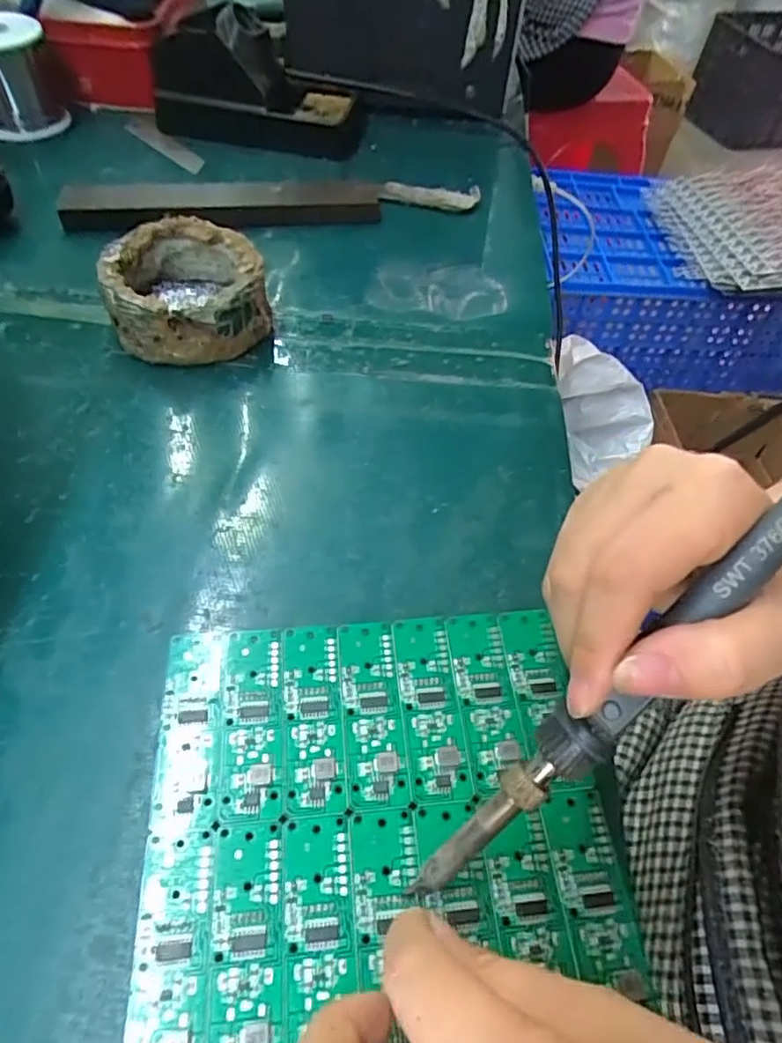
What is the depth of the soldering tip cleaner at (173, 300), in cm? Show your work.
Opposite edges: (99, 288), (266, 288)
Physical span ~ 9.3 cm
Span in pixels = 266 - 99 = 167 px
Focal length ~ 610 px
Depth = focal length * physical span / span in pixels = 610 * 9.3 / 167 = 34.0 cm
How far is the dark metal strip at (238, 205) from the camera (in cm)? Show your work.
Opposite edges: (56, 209), (379, 201)
Physical span ~ 22.2 cm
Span in pixels = sqrt((379 - 56)**2 + (209 - 201)**2) = 323 px
Depth = focal length * physical span / span in pixels = 610 * 22.2 / 323 = 41.9 cm
